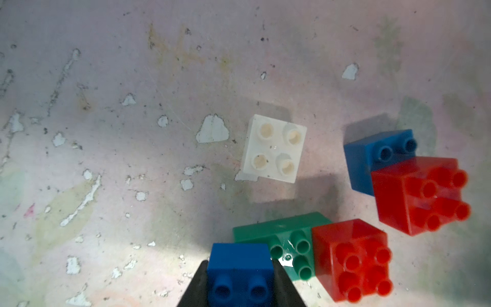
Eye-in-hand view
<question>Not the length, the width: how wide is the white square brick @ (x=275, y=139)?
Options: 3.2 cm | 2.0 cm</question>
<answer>3.2 cm</answer>
